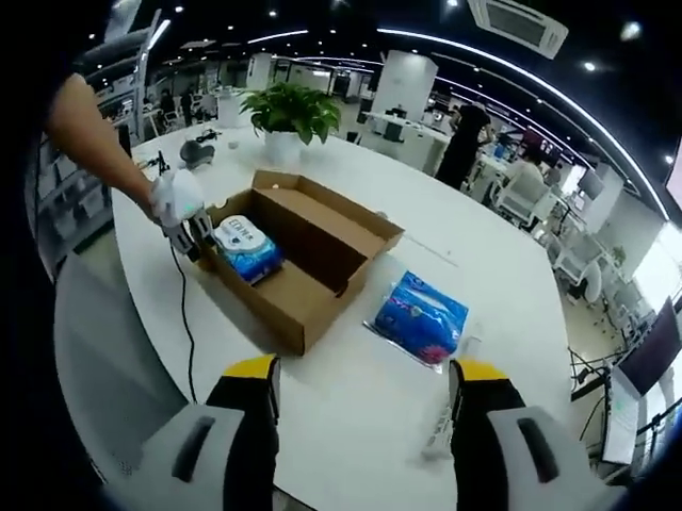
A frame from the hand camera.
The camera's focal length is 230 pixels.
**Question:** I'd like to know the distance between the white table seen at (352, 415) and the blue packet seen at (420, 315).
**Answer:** 17.1 centimetres

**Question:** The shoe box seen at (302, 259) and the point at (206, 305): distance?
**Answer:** 19.3 centimetres

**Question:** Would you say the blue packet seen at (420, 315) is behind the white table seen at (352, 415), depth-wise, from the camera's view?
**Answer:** Yes

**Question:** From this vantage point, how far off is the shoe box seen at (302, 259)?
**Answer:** 40.5 centimetres

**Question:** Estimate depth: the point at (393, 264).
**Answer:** 47.2 centimetres

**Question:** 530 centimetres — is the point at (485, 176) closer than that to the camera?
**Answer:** Yes

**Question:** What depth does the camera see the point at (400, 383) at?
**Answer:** 28.7 centimetres

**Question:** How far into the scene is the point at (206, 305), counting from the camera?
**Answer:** 29.7 centimetres

